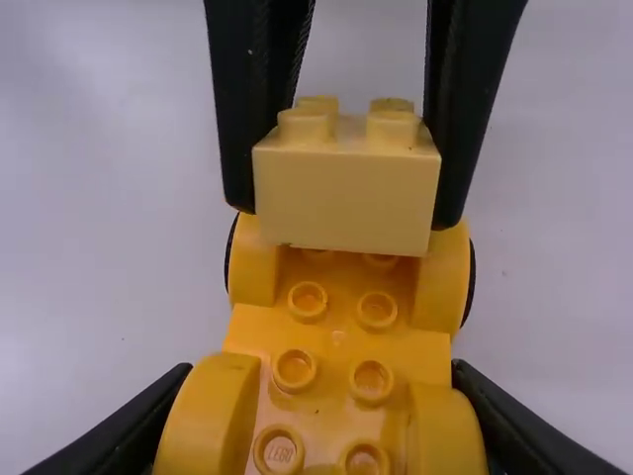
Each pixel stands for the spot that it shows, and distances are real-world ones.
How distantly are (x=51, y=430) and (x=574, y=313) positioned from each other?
0.527 ft

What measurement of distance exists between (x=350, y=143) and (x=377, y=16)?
17.2cm

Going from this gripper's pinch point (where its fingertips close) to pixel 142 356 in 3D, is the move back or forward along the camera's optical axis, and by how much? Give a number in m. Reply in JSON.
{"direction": "forward", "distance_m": 0.026}

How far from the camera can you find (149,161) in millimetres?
164

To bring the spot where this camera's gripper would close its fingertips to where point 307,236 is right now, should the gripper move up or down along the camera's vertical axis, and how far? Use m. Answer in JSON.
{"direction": "up", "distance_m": 0.036}

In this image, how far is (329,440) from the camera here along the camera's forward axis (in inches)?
3.18

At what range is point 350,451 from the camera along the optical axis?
0.078 m

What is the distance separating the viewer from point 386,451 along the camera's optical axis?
0.078m

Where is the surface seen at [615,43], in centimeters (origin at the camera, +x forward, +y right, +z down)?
(19.2, 14.9, -9.9)

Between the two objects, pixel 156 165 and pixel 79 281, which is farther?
pixel 156 165

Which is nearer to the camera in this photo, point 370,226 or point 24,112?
point 370,226

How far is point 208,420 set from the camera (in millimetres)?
70

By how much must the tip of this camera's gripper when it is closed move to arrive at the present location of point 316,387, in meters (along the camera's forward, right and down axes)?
(-0.009, -0.001, -0.003)

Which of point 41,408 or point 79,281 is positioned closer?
point 41,408

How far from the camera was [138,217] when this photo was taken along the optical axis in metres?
0.149

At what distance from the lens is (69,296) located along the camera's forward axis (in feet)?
0.435

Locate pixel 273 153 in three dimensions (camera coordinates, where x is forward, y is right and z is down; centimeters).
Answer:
(6.8, -0.8, -1.5)

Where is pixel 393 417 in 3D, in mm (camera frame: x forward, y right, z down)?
(83, 16, 37)

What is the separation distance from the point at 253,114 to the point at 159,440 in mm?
62

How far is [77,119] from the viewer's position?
179 mm

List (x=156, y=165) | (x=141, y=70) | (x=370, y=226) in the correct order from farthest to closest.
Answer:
(x=141, y=70), (x=156, y=165), (x=370, y=226)

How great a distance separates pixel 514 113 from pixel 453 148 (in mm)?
126

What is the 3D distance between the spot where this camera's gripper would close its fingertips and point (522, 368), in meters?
0.062

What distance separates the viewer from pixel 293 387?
8.3 cm

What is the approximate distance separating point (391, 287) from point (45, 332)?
113 millimetres

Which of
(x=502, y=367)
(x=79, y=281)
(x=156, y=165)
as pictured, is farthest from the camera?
(x=156, y=165)

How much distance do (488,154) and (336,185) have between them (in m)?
0.110
